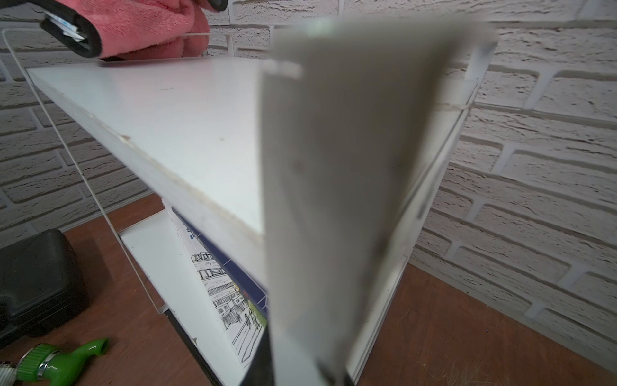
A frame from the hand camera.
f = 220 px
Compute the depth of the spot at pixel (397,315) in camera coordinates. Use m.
It's 0.377 m away.
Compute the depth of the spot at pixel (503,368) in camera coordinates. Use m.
It's 0.317 m away.
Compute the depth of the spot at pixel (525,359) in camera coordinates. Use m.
It's 0.327 m away.
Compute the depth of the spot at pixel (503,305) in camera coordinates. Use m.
It's 0.412 m away.
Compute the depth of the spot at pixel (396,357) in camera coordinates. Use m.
It's 0.326 m away.
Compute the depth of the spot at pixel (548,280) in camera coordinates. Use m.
It's 0.359 m away.
